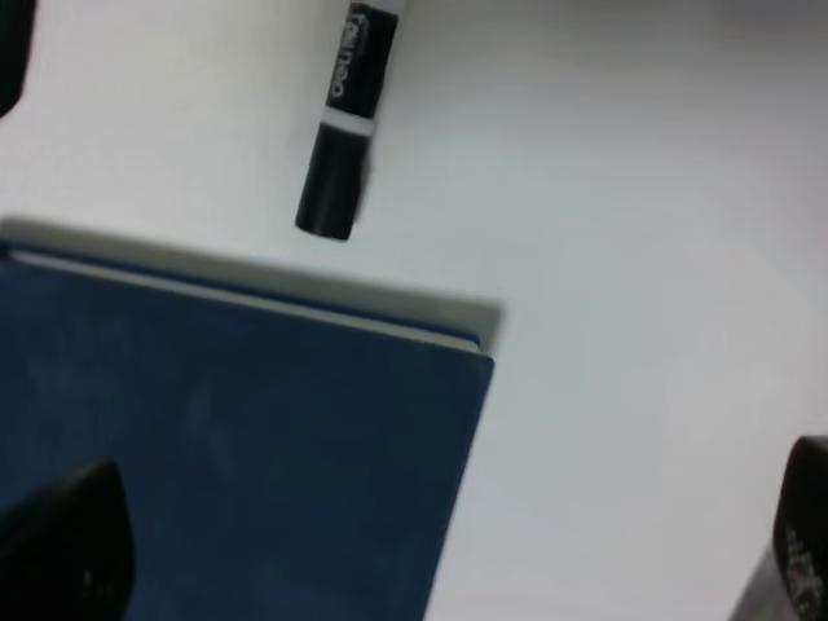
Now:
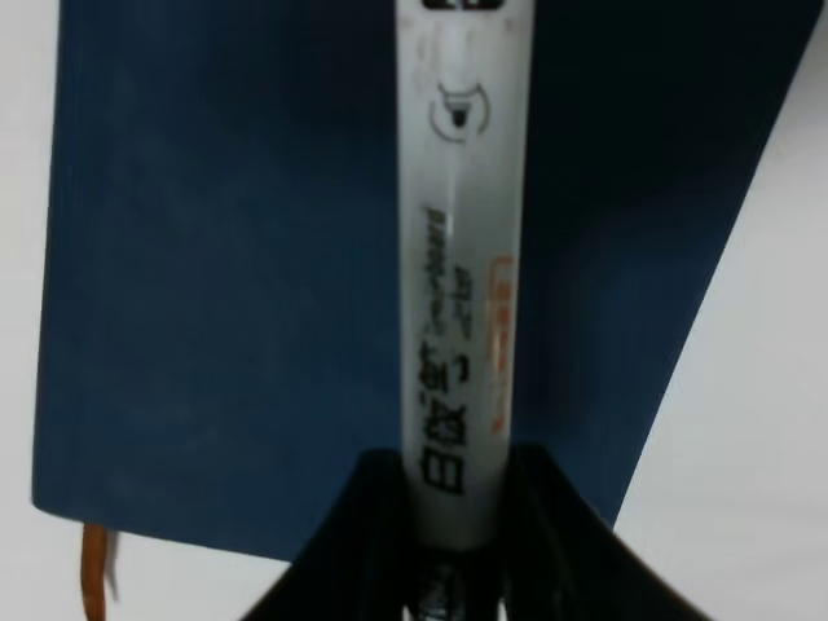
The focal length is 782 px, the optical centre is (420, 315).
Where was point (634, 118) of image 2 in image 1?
[349, 546]
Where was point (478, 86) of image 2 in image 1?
out of view
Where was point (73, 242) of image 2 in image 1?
out of view
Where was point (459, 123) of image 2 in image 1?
out of view
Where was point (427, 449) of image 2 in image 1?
moved
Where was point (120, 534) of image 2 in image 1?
out of view
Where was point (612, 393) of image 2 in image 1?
out of view
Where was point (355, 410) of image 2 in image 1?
out of view
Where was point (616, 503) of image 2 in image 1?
out of view
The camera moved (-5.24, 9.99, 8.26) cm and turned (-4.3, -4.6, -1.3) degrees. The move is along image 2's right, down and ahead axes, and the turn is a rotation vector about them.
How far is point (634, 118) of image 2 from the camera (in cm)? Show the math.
Match in image 1: (349, 546)
Lens distortion: small
Without the rotation = (349, 546) rotated by (4.3, 4.6, 1.3) degrees = (408, 482)
Shift in y = 482 - 118 = 364 px
Pixels from centre = 482 - 315 = 167 px
Depth = (focal length * move down - pixels from centre * move ahead) / shift = (782 * 9.99 - 167 * 8.26) / 364 = (7812.18 - 1379.42) / 364 = 6432.76 / 364 = 17.7 cm
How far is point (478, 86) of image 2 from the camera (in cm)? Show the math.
Match in image 1: out of view, so can't triangulate
Depth by eye ≈ 8.3 cm
